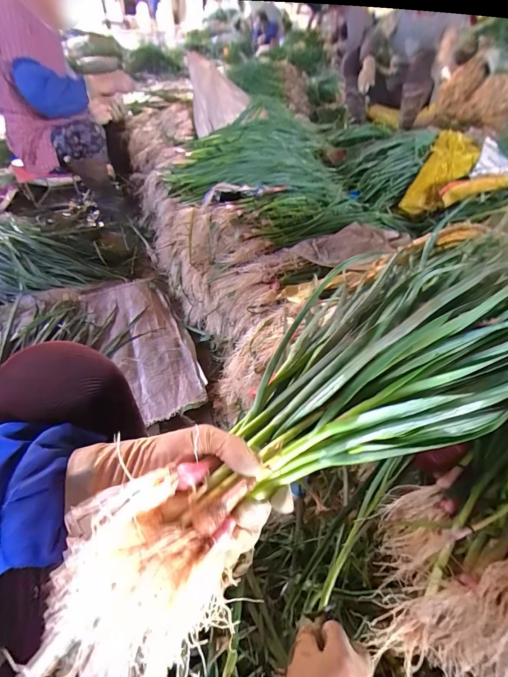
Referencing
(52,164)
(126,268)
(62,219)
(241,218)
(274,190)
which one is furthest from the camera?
(62,219)

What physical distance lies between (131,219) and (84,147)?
0.344m

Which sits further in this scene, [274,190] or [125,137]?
[125,137]

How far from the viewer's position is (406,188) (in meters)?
1.175

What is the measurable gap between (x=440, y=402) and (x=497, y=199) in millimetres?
1109

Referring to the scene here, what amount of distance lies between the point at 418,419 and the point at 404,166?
1189 mm

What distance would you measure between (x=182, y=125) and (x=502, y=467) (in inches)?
52.49

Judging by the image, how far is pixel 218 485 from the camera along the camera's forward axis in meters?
0.241

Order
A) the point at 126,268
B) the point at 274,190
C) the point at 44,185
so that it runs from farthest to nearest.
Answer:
the point at 44,185, the point at 126,268, the point at 274,190

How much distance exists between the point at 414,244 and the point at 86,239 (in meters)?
1.150

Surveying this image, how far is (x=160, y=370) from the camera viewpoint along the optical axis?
0.858 metres

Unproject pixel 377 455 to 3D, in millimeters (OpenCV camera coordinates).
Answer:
(103, 98, 283)

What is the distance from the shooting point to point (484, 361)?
32.7 centimetres

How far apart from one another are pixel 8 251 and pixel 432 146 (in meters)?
1.480

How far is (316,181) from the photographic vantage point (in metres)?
1.114

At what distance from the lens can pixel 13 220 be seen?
1.158 metres

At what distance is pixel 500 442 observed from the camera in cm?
35.3

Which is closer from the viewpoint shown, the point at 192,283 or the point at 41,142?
the point at 192,283

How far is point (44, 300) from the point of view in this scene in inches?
41.56

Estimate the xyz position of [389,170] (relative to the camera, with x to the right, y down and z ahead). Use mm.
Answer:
(471, -585, 1175)

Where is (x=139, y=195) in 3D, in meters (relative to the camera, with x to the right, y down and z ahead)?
(-0.442, -0.556, 1.310)

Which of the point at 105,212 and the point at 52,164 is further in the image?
the point at 105,212

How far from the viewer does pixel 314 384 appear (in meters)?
0.300
